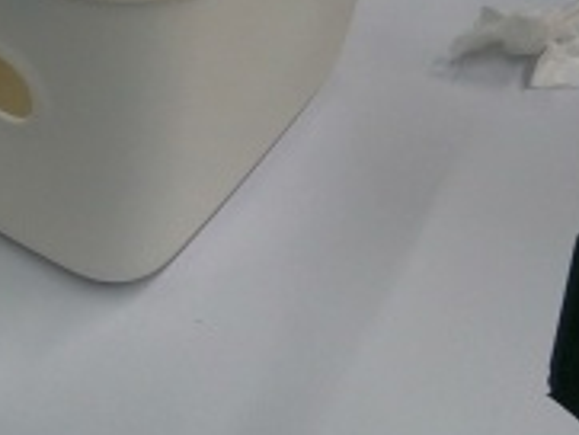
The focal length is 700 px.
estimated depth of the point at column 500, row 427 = 295 millimetres
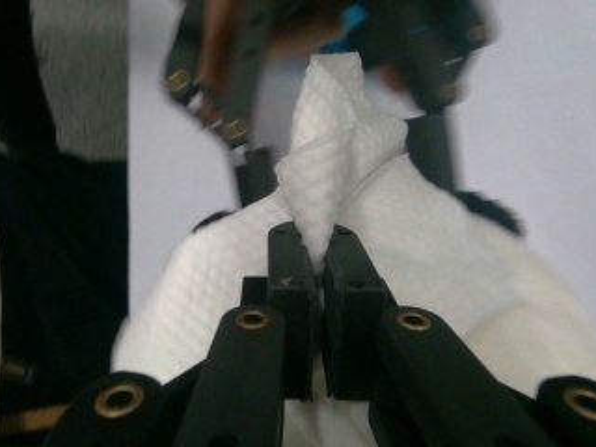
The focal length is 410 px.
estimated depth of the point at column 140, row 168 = 231 millimetres
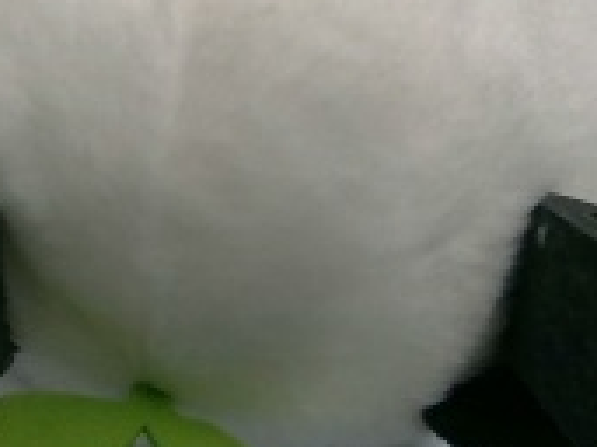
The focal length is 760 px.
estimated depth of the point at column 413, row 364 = 96 millimetres
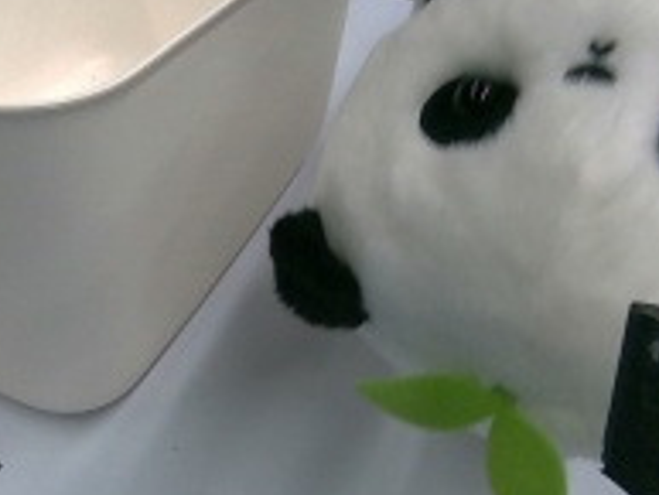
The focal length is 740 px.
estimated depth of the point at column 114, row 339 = 250 millimetres
